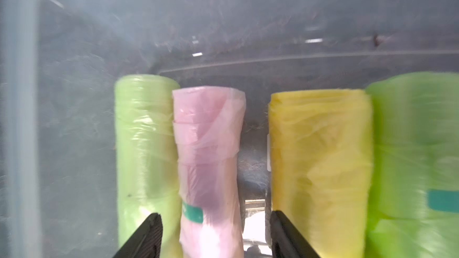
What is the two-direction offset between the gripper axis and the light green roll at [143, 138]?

Left 5.0 centimeters; up 2.6 centimeters.

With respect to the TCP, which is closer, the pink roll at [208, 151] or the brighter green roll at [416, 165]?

The pink roll.

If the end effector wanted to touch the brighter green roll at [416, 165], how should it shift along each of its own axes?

Right 10.9 centimeters; up 2.8 centimeters; forward 1.5 centimeters.

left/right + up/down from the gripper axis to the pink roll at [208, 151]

Left 0.5 centimeters; up 2.5 centimeters.

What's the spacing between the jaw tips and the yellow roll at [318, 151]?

Approximately 6.9 centimeters.

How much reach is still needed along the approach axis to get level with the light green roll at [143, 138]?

Approximately 4.4 centimeters.

